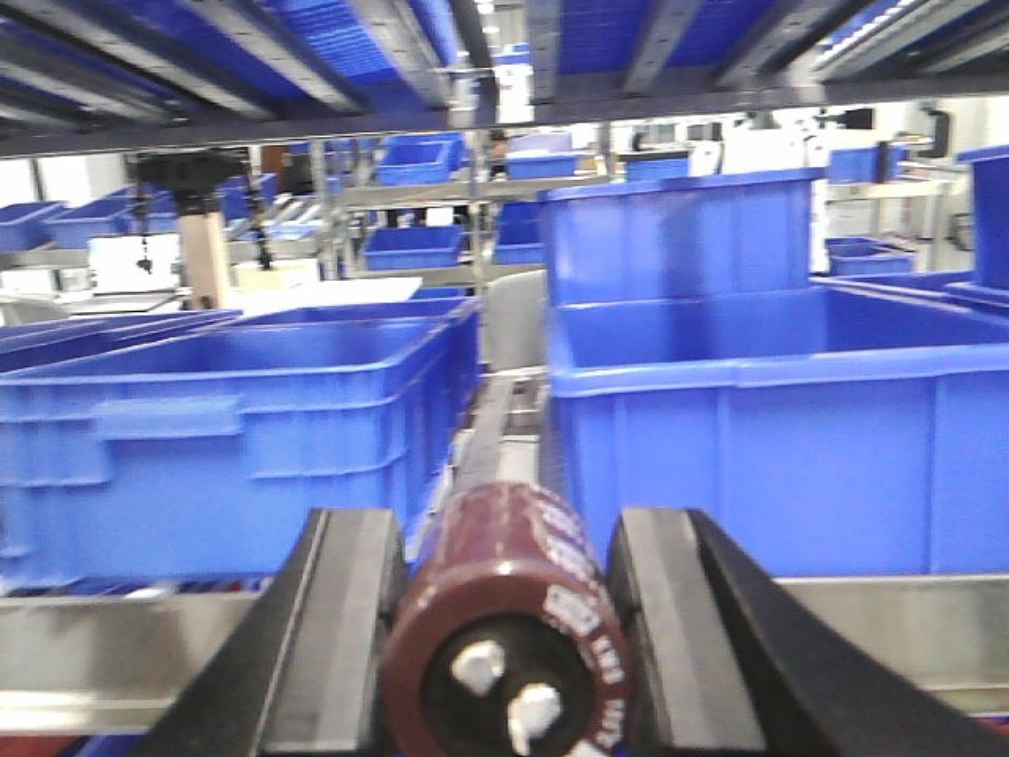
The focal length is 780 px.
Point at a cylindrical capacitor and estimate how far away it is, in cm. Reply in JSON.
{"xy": [505, 607], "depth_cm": 9.5}
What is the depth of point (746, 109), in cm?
111.8
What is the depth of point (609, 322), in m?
0.883
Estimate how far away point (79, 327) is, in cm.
99.9
